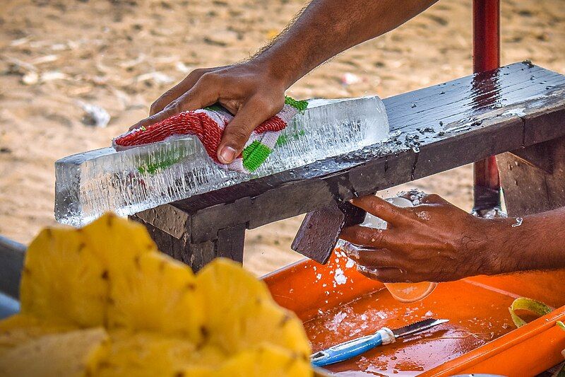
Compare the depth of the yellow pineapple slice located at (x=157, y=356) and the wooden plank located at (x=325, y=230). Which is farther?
The wooden plank

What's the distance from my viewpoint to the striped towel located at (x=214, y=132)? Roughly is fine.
1.3 meters

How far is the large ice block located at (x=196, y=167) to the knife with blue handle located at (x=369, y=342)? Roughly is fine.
0.4 meters

